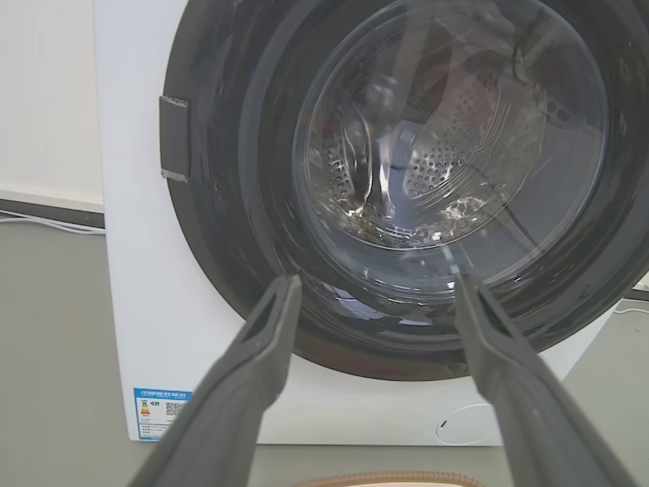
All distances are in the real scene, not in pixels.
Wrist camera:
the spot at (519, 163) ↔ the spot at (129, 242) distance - 38.3 cm.
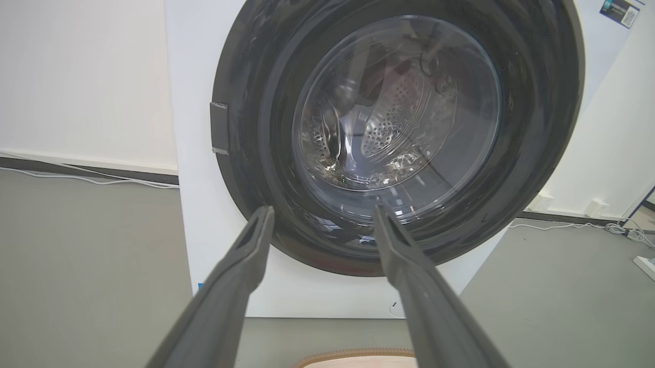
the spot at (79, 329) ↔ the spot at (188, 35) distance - 57.9 cm.
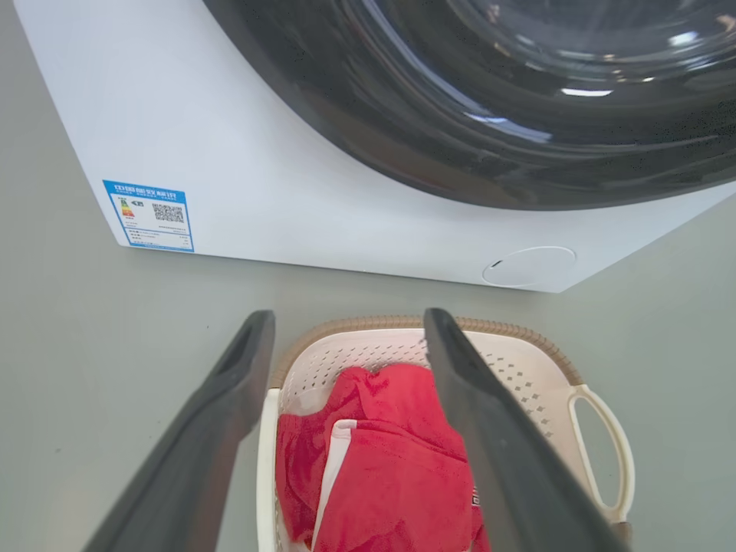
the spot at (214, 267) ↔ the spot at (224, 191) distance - 12.7 cm.
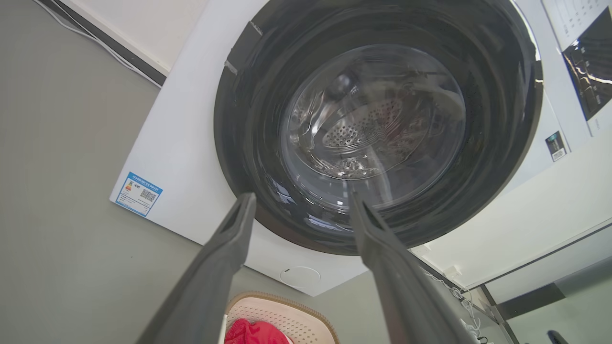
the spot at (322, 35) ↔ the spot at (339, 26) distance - 2.3 cm.
